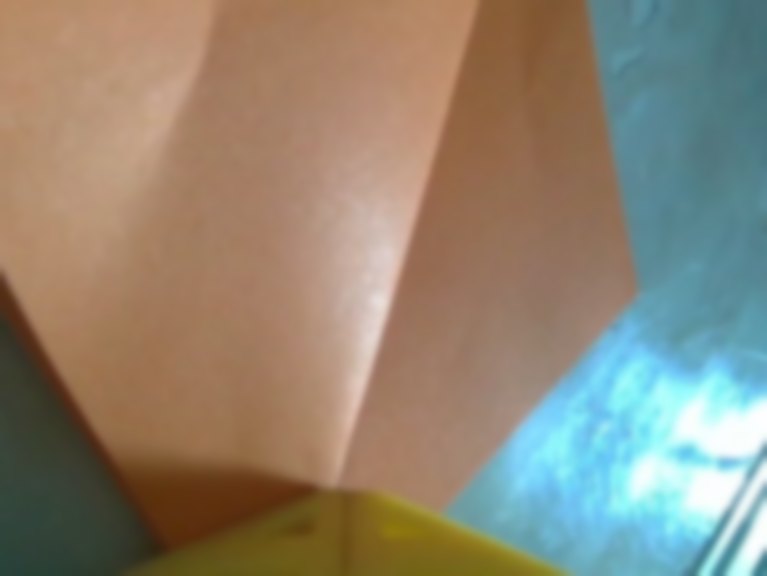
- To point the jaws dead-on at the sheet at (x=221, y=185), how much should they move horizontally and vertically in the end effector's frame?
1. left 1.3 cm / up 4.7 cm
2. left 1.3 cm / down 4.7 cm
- 1
